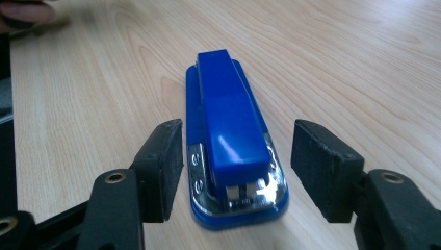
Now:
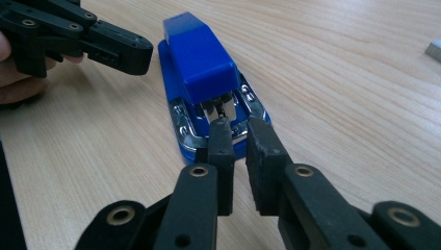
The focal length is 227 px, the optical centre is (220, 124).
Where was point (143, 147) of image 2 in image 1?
hidden
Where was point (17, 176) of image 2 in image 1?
[22, 184]
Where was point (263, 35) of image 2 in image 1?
[296, 83]
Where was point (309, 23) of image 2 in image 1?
[346, 80]
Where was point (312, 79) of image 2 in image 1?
hidden
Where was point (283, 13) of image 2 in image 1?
[321, 60]
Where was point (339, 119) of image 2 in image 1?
hidden
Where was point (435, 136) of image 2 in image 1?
out of view
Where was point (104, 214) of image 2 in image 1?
on the gripper
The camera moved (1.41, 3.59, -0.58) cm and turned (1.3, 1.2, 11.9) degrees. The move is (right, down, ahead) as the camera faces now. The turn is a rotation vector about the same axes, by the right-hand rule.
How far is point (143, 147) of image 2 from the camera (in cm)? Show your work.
Match in image 1: hidden, so can't triangulate
Depth by eye ≈ 15.2 cm
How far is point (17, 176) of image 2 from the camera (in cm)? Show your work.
Match in image 1: (22, 184)
Lens distortion: small
Corrected for the turn = (22, 184) rotated by (-1.3, -1.2, -11.9) degrees = (30, 232)
Disparity in y = 232 - 176 = 56 px
Pixels from centre = 232 - 124 = 108 px
Depth = (focal length * move down - pixels from centre * move ahead) / disparity = (227 * 3.59 - 108 * (-0.58)) / 56 = (814.93 - (-62.64)) / 56 = 877.57 / 56 = 15.7 cm
